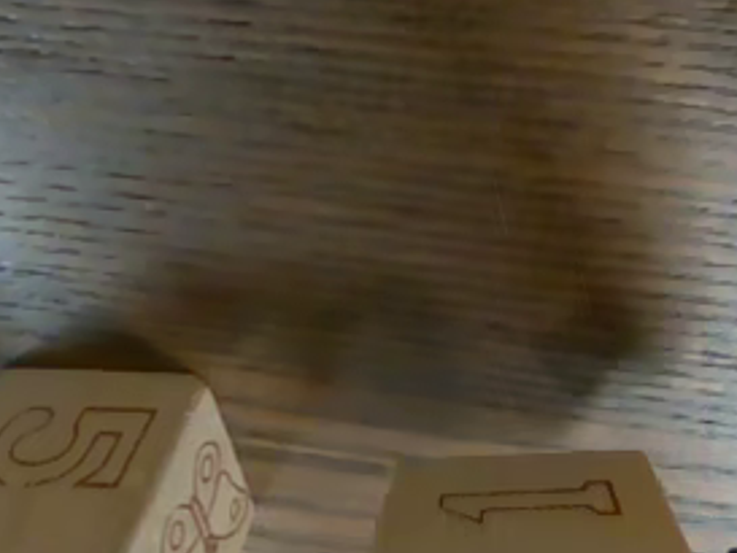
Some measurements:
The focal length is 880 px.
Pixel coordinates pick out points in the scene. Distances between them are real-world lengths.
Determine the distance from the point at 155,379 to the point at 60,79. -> That's roughly 42 millimetres.
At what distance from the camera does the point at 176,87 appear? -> It's 91 millimetres away.
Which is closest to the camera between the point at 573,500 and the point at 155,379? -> It looks like the point at 573,500 is nearer.
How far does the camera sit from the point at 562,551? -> It's roughly 77 millimetres from the lens.
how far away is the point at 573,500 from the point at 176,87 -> Around 58 millimetres, point to point.
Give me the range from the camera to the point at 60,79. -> The point at 60,79 sits about 94 millimetres away.
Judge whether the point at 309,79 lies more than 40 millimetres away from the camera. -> Yes.
